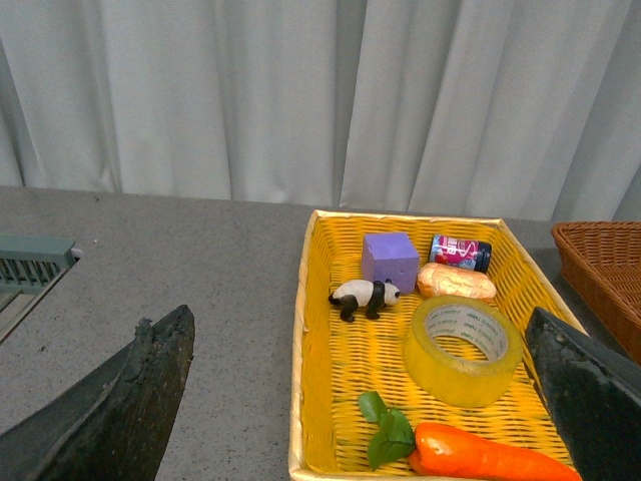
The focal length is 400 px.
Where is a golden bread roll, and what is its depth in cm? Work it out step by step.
Position in the image: (437, 280)
Edge pixels: (417, 278), (493, 285)
Size in the image = √((493 − 417)² + (285 − 278)²) = 76 px
True size ≈ 9.2 cm
Distance = focal length × true size / size in the image = 400 × 9.2 / 76 = 48.4 cm
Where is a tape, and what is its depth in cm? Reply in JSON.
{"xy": [466, 383], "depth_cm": 37.2}
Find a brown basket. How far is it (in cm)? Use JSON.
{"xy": [599, 253], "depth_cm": 60.2}
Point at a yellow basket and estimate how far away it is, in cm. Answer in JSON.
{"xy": [344, 360], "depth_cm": 43.2}
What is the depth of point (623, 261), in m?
0.604
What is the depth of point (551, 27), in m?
0.567
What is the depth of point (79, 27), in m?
0.606
